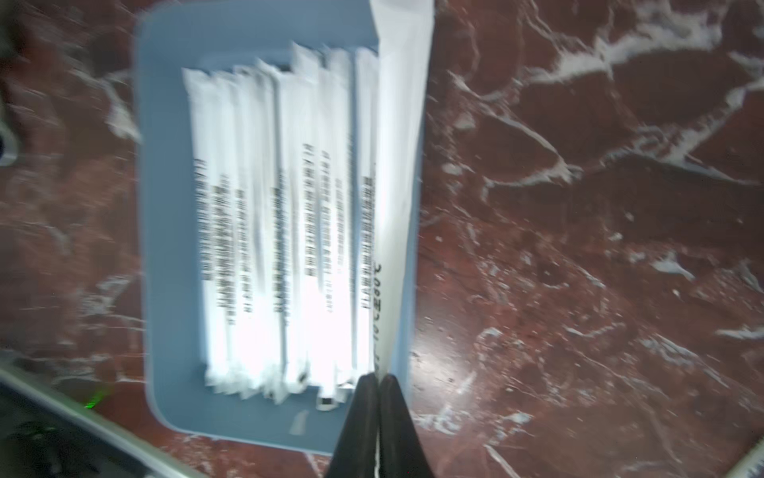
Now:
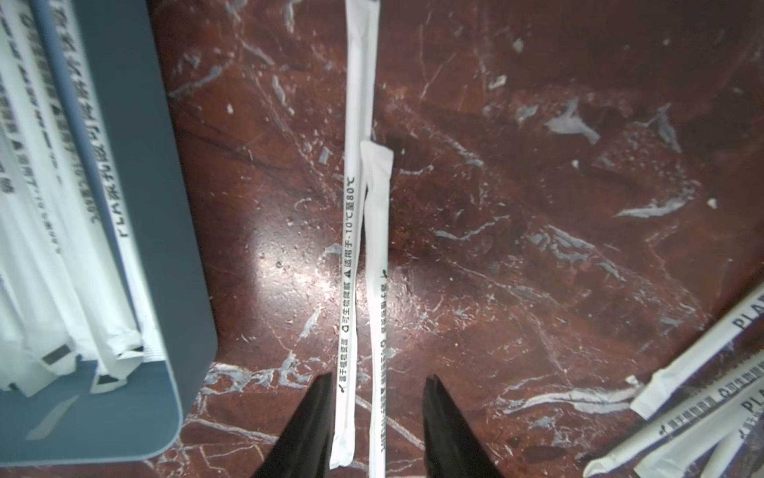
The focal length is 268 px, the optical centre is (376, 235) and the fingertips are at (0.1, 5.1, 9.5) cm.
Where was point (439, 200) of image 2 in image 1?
[570, 306]
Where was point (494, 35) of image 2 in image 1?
[613, 210]
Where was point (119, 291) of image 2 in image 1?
[351, 342]
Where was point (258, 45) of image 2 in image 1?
[462, 207]
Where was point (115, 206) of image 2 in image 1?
[366, 289]
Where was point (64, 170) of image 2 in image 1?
[344, 266]
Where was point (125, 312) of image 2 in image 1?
[352, 356]
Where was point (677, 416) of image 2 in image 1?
out of view
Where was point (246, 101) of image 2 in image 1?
[449, 235]
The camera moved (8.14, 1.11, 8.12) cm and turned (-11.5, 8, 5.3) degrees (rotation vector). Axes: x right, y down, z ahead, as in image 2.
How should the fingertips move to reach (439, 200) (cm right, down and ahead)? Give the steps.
Match in image 1: (570, 306)
Lens distortion: small
Without the rotation = (570, 306) rotated by (11.5, -8, -5.3) degrees = (517, 233)
Shift in x = 517 - 439 = 78 px
Pixels from centre = 517 - 376 = 141 px
Depth = (focal length × move right - pixels from centre × move ahead) / shift = (268 × 8.14 - 141 × 8.12) / 78 = (2181.52 - 1144.92) / 78 = 1036.6 / 78 = 13.3 cm
Right of the camera = (x - centre x) × depth / focal length = (439 - 376) × 13.3 / 268 = 3.1 cm
Down from the camera = (y - centre y) × depth / focal length = (200 - 235) × 13.3 / 268 = -1.7 cm
Offset = (right, down, depth) - fingertips = (3.1, -1.7, 13.3) - (0.1, 5.1, 9.5) = (3.0, -6.8, 3.8) cm
Between the fingers? no
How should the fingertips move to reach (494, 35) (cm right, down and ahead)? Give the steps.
Match in image 1: (613, 210)
Lens distortion: small, but non-square pixels can throw off triangulation
Depth by eye ≈ 11.3 cm
Right of the camera ≈ 5.0 cm
Down from the camera ≈ -7.9 cm
Offset = (right, down, depth) - fingertips = (5.0, -7.9, 11.3) - (0.1, 5.1, 9.5) = (4.9, -13.0, 1.8) cm
Between the fingers? no
